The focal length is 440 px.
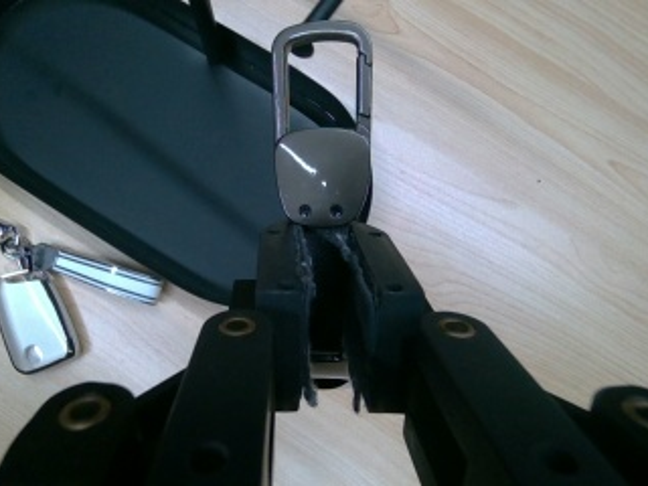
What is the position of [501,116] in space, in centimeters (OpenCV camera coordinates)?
(12.3, -8.8, 31.9)

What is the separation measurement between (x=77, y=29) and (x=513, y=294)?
35.1cm

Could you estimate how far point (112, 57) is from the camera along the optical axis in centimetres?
29.2

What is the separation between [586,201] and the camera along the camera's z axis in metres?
0.320

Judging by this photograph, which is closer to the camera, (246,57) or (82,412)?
(82,412)

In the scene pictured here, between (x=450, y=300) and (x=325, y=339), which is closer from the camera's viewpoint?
(x=325, y=339)

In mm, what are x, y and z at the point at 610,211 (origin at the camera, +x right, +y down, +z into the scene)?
(197, -22, 321)

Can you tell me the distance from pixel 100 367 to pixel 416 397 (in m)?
0.268

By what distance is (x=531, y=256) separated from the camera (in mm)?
313

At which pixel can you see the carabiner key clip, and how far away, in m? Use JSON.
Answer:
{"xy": [322, 173], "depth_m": 0.097}

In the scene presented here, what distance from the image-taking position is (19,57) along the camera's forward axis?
286 mm

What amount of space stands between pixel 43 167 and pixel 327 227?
0.270m

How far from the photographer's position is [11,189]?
282 millimetres

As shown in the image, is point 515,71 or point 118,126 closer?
point 118,126

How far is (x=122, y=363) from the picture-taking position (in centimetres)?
28.0

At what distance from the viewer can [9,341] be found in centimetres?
26.1

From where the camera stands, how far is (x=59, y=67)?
0.946 ft

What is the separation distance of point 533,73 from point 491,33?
0.042 m

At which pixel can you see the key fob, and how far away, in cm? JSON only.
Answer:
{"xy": [29, 322], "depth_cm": 26.5}
